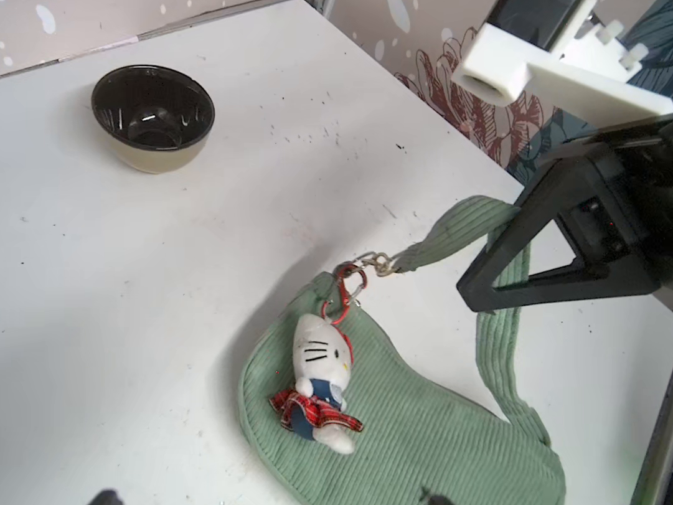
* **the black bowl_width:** 4.0 inches
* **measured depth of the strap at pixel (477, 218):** 8.9 inches
